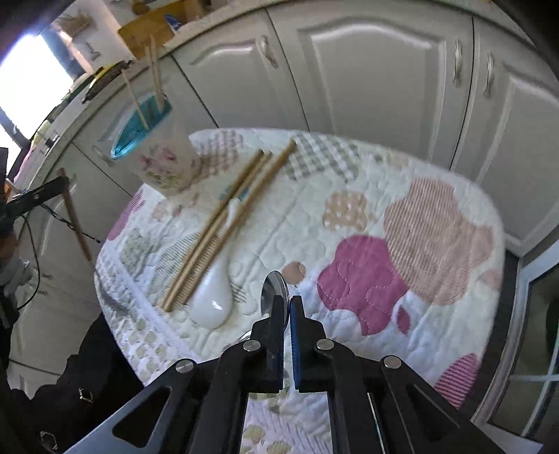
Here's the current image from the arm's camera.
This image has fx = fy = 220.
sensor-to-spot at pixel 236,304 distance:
196 millimeters.
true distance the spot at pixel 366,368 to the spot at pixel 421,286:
119 millimeters.
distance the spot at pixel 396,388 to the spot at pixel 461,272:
153 millimeters.
